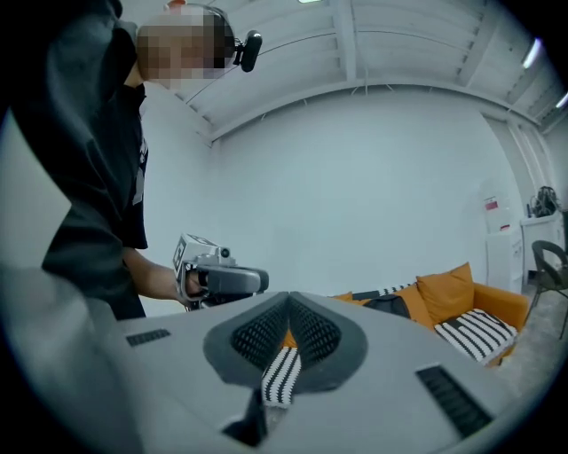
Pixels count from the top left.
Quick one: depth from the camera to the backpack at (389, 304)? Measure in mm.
552 millimeters.
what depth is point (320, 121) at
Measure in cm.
119.9 centimeters from the camera.
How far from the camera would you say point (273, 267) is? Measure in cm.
Around 117.3 centimeters.
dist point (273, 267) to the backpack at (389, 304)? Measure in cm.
My estimate is 90.9 centimeters.
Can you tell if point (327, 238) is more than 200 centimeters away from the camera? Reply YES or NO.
NO.
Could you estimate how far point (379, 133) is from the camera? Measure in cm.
Maybe 97.8 centimeters.
